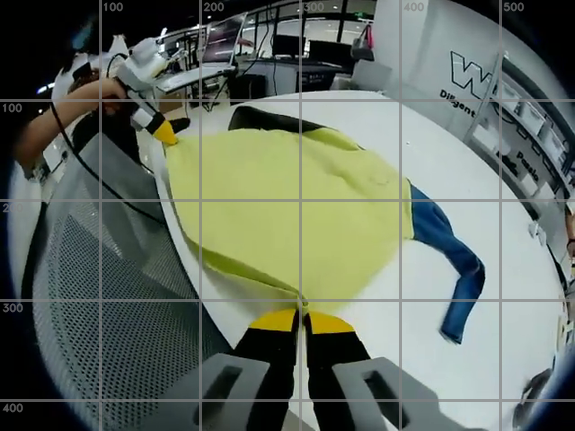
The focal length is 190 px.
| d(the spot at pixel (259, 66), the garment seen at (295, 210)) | 269.4 cm |
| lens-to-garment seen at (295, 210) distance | 24.5 cm |
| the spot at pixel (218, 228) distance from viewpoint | 21.7 cm |
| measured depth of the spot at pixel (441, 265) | 22.2 cm |
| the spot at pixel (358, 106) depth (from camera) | 60.0 cm |
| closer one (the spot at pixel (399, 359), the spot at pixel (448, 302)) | The spot at pixel (399, 359) |
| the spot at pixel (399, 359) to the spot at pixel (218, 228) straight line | 26.4 cm |
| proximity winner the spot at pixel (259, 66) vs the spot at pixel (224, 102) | The spot at pixel (259, 66) |
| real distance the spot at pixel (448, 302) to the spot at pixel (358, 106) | 69.9 cm |
